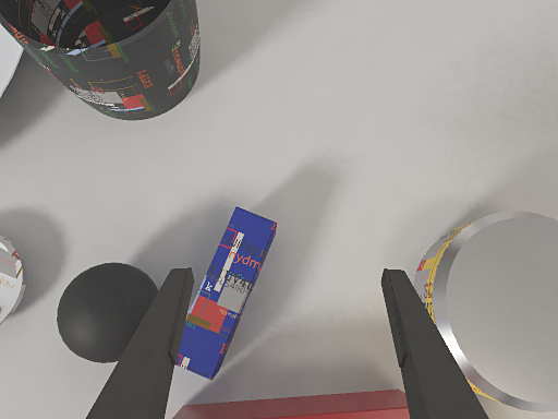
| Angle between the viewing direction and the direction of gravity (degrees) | 14 degrees |
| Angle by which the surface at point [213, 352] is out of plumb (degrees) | 90 degrees |
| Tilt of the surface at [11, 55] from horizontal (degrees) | 32 degrees |
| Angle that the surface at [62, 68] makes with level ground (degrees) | 89 degrees |
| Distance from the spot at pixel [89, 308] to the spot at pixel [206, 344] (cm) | 4.9 centimeters |
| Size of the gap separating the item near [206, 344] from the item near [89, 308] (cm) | 1.2 centimeters |
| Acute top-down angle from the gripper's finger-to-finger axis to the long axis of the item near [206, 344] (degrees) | 68 degrees |
